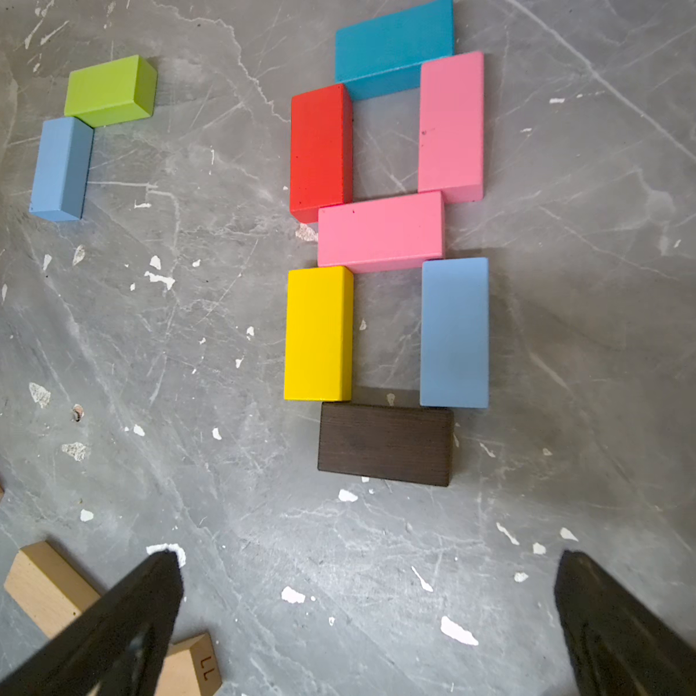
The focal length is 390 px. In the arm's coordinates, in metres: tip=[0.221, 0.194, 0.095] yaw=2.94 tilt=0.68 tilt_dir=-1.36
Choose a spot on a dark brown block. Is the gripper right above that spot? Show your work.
Dark brown block: at (384, 444)
Where the gripper would land: (421, 499)
Gap right in the picture ~ -0.013 m
Gap up in the picture ~ 0.024 m
Picture right, in the arm's axes = (cos(yaw), sin(yaw)) = (cos(2.94), sin(2.94)) = (-0.980, 0.200)
Picture up, in the arm's axes = (-sin(yaw), cos(yaw)) = (-0.200, -0.980)
Move = gap right * picture right + gap up * picture up = -0.013 * (-0.980, 0.200) + 0.024 * (-0.200, -0.980) = (0.008, -0.026) m
Target = tip + move = (0.221, 0.194) + (0.008, -0.026) = (0.229, 0.168) m
Length of the move = sqrt(0.008**2 + (-0.026)**2) = 0.027 m
Lined up (within 0.02 m)? 0.027 >= 0.02, so no
